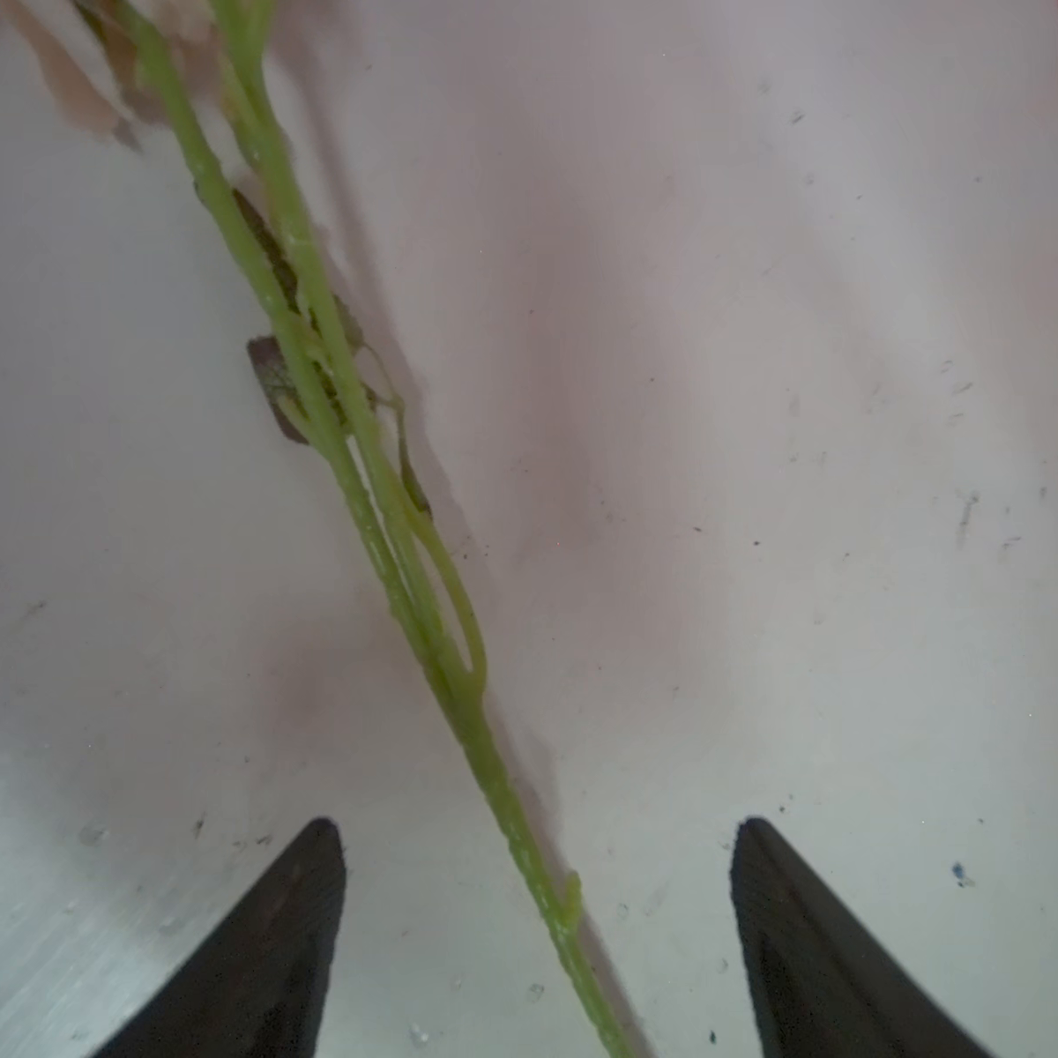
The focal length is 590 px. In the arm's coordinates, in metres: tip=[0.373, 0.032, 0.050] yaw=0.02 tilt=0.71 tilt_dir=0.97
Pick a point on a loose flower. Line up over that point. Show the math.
Loose flower: at (410, 585)
Going straight down, the gripper lands at: (454, 788)
Error right in the picture ≈ -0.011 m
Error up in the picture ≈ 0.041 m
Picture right, in the arm's axes = (cos(yaw), sin(yaw)) = (cos(0.02), sin(0.02)) = (1.000, 0.020)
Picture up, in the arm's axes = (-sin(yaw), cos(yaw)) = (-0.020, 1.000)
Move = error right × picture right + error up × picture up = -0.011 × (1.000, 0.020) + 0.041 × (-0.020, 1.000) = (-0.012, 0.041) m
New position = tip + move = (0.373, 0.032) + (-0.012, 0.041) = (0.361, 0.073) m
Length of the move = √((-0.012)² + 0.041²) = 0.043 m
Lined up already (within 0.02 m)? 0.043 ≥ 0.02, so no
